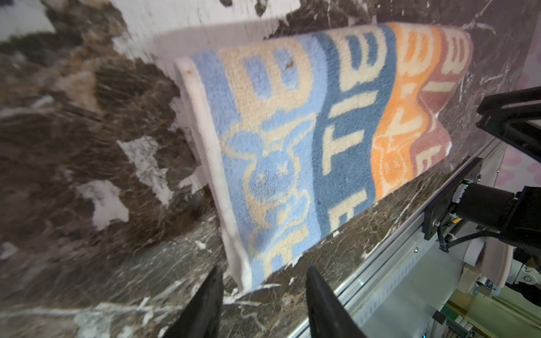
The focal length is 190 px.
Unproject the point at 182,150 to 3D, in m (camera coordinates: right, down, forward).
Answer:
(-0.042, -0.009, 0.100)

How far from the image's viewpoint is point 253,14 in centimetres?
9.9

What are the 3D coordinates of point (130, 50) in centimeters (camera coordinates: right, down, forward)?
(-5.5, -4.6, 7.9)

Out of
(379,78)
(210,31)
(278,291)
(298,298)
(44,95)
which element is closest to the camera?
(44,95)

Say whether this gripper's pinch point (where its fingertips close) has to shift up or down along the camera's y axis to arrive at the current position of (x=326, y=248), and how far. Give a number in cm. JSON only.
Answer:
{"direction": "down", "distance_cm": 2.7}

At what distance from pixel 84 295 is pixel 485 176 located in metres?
0.691

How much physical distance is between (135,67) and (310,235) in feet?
0.439

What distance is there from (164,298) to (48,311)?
0.168ft

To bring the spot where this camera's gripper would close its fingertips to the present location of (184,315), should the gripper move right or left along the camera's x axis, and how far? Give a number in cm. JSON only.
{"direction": "left", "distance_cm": 2.6}

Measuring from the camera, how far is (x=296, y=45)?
3.48 inches

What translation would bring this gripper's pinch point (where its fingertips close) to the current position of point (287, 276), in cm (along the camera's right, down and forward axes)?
(2.3, 4.2, 8.1)

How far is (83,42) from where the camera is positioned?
0.236ft

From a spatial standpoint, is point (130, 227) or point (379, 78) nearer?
point (130, 227)

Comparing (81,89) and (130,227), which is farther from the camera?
(130,227)

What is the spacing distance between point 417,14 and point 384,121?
105mm

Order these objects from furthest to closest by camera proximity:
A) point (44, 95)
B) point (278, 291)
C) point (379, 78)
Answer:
1. point (278, 291)
2. point (379, 78)
3. point (44, 95)

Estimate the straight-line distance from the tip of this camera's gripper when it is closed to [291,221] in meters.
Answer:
0.039

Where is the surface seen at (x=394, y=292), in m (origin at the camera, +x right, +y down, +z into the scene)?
(0.234, 0.205, 0.336)

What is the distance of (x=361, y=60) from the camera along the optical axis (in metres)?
0.106

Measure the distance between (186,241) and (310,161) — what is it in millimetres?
89

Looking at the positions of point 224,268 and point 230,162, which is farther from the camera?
point 224,268

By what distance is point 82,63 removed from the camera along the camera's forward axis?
0.073 m

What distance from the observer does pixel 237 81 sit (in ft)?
0.257

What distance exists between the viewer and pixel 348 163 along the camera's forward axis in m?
0.140

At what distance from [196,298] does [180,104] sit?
8.0 cm

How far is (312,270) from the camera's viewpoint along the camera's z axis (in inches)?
3.47

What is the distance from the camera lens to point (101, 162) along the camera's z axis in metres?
0.084
